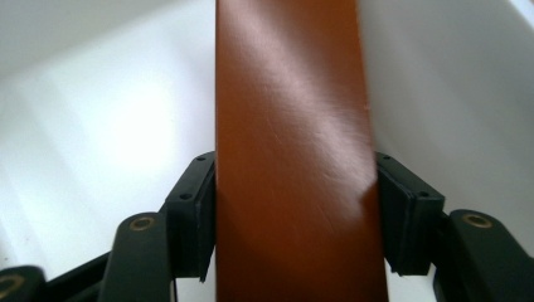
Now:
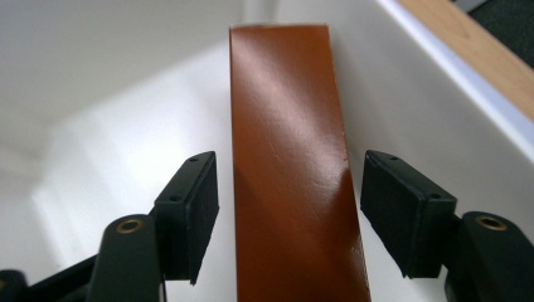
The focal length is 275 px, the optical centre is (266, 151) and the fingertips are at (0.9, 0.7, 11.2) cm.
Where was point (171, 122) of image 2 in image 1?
[146, 86]
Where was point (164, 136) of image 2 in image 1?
[137, 103]
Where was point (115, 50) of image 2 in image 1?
out of view
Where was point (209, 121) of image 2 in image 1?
[192, 85]
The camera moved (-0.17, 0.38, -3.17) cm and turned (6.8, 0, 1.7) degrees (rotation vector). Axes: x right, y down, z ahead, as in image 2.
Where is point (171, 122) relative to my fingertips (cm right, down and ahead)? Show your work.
Same point in image 1: (146, 86)
Lens distortion: small
Corrected for the turn = (146, 86) rotated by (-6.8, 0, -1.7) degrees = (147, 123)
Disparity in x = 147 - 171 = -24 px
Pixels from centre = 147 - 266 = -119 px
Depth = (focal length × move right - pixels from centre × move ahead) / disparity = (275 × (-0.17) - (-119) × (-3.17)) / (-24) = (-46.75 - 377.23) / (-24) = -423.98 / (-24) = 17.7 cm
Right of the camera = (x - centre x) × depth / focal length = (171 - 266) × 17.7 / 275 = -6.1 cm
Down from the camera = (y - centre y) × depth / focal length = (122 - 151) × 17.7 / 275 = -1.9 cm
Offset = (right, down, depth) - fingertips = (-6.1, -1.9, 17.7) - (0.9, 0.7, 11.2) = (-7.0, -2.6, 6.5) cm
Between the fingers? no
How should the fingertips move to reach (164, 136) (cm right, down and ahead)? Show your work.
Same point in image 1: (137, 103)
Lens distortion: small
Corrected for the turn = (137, 103) rotated by (-6.8, 0, -1.7) degrees = (138, 140)
Disparity in x = 138 - 164 = -26 px
Pixels from centre = 138 - 266 = -128 px
Depth = (focal length × move right - pixels from centre × move ahead) / disparity = (275 × (-0.17) - (-128) × (-3.17)) / (-26) = (-46.75 - 405.76) / (-26) = -452.51 / (-26) = 17.4 cm
Right of the camera = (x - centre x) × depth / focal length = (164 - 266) × 17.4 / 275 = -6.5 cm
Down from the camera = (y - centre y) × depth / focal length = (136 - 151) × 17.4 / 275 = -0.9 cm
Offset = (right, down, depth) - fingertips = (-6.5, -0.9, 17.4) - (0.9, 0.7, 11.2) = (-7.4, -1.6, 6.2) cm
Between the fingers? no
